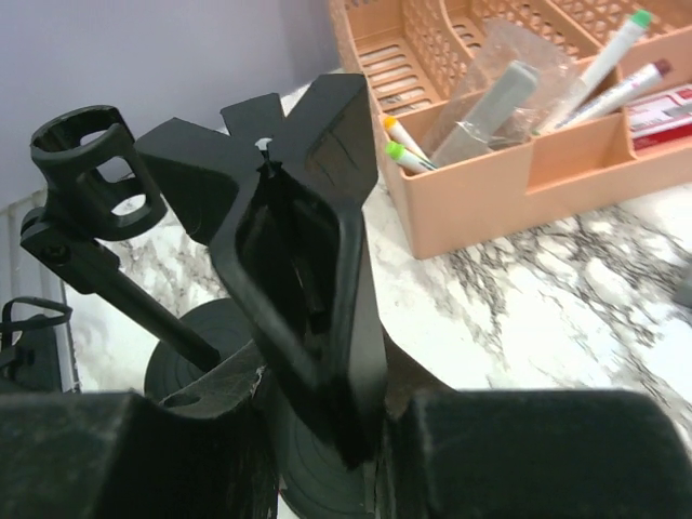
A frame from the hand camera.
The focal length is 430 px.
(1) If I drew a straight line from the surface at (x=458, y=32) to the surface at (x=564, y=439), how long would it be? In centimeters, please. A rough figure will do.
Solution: Approximately 54 centimeters.
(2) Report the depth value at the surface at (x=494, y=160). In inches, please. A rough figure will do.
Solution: It's roughly 10 inches from the lens.
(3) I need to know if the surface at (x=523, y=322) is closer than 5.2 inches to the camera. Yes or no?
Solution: no
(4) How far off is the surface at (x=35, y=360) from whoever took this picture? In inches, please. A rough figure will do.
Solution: I'd estimate 14 inches.
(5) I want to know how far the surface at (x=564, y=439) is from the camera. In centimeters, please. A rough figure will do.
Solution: Close to 3 centimeters.
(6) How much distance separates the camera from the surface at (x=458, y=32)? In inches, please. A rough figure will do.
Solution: I'd say 19 inches.
